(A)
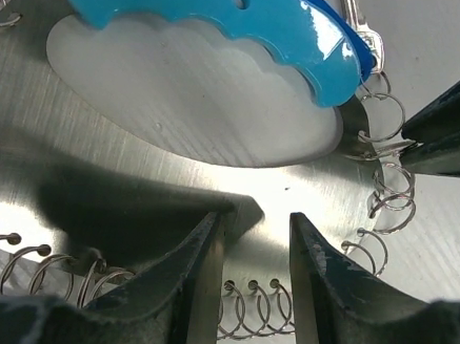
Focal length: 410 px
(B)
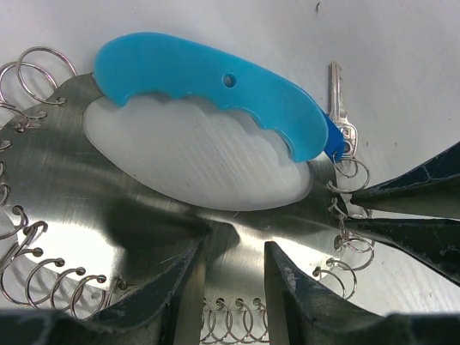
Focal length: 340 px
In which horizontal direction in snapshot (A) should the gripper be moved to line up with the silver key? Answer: Right
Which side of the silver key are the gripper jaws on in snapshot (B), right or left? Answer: Left
